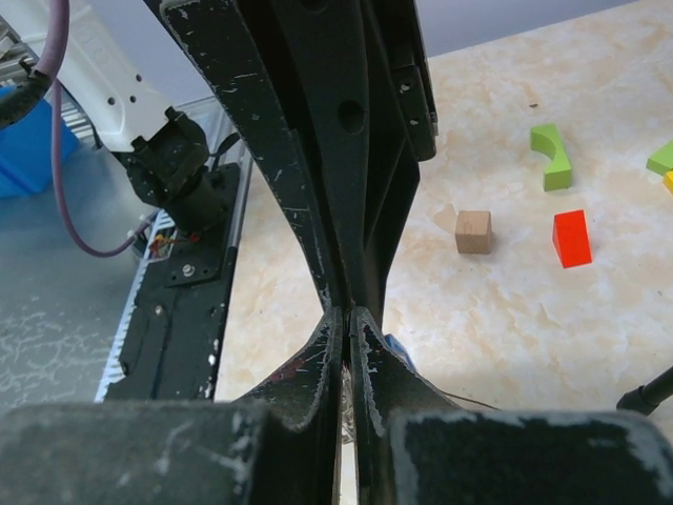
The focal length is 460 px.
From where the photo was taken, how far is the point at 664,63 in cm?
51.7

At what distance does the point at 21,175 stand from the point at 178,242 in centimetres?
36.1

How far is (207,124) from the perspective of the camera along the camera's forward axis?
2.434 ft

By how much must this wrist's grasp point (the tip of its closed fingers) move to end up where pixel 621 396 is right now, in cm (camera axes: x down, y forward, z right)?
(8.4, 17.1, 20.5)

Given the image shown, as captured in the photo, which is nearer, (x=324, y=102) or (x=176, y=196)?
(x=324, y=102)

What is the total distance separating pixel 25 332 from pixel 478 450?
0.657m

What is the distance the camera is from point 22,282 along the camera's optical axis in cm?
62.7

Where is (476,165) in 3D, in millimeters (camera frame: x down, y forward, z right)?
(-98, 507, 159)

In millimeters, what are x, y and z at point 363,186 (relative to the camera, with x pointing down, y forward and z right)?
(-20, 136, 8)

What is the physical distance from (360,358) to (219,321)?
406 mm

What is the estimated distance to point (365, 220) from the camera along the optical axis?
15.6 cm

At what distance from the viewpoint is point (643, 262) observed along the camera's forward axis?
14.79 inches

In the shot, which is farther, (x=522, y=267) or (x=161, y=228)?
(x=161, y=228)

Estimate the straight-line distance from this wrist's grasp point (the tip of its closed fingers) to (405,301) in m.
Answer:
0.287

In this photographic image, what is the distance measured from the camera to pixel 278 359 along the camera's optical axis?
0.433 metres

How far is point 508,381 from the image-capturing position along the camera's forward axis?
0.352 m

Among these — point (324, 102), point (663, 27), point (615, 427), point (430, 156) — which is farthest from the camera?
point (663, 27)

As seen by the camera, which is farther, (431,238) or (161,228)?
(161,228)

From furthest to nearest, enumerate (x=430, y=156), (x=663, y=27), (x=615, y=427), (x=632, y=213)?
1. (x=663, y=27)
2. (x=632, y=213)
3. (x=430, y=156)
4. (x=615, y=427)

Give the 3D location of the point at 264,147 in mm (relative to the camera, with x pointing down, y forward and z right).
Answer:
(-31, 137, -21)

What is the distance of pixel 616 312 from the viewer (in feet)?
1.172

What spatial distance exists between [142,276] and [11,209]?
37.1 centimetres

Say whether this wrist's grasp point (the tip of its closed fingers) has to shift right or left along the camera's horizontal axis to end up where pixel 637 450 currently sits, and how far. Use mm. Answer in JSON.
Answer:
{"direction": "right", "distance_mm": 17}

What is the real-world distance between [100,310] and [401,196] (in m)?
0.479

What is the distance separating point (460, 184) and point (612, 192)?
15.1 centimetres

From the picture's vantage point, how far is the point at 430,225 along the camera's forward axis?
0.475 metres

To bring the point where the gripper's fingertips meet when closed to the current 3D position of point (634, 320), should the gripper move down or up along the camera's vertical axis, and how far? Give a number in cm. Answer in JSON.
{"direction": "down", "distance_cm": 3.3}
